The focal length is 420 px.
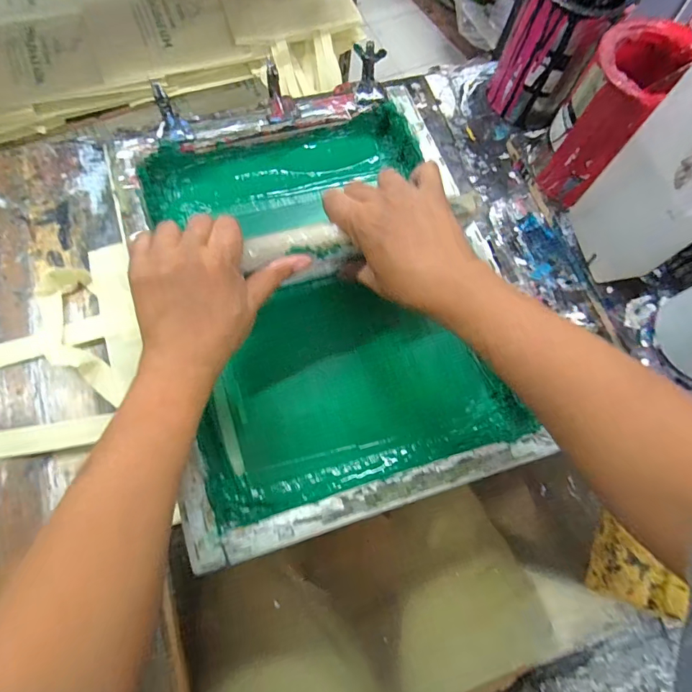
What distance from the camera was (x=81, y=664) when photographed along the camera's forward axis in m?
0.225

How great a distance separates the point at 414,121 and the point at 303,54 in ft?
2.302

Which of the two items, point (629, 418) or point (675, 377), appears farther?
point (675, 377)

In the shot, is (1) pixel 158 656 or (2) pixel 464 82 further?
(2) pixel 464 82

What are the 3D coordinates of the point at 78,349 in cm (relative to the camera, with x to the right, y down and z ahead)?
(-26.2, 0.4, 41.6)

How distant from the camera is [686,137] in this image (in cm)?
33.4

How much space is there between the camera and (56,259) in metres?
0.459

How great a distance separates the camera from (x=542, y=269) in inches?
19.13

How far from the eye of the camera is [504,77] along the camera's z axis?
533 mm

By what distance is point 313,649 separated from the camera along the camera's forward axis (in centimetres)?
49.4

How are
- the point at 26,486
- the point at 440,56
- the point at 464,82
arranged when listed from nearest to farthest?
the point at 26,486 → the point at 464,82 → the point at 440,56

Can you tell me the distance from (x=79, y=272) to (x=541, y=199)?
21.05 inches

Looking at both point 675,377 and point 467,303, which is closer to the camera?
point 467,303

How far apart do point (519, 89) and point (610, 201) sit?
0.659ft

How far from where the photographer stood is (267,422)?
0.416 meters

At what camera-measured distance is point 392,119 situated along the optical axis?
0.507 m

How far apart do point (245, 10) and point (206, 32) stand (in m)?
0.100

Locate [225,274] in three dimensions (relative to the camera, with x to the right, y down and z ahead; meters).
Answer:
(-0.091, -0.054, 0.321)

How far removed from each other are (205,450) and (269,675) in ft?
0.905

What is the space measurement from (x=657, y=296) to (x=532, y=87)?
0.937 ft

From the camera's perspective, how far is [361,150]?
53.0 centimetres

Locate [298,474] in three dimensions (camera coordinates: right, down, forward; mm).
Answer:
(-44, 121, 399)

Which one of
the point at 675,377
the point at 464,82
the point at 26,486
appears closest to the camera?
the point at 26,486
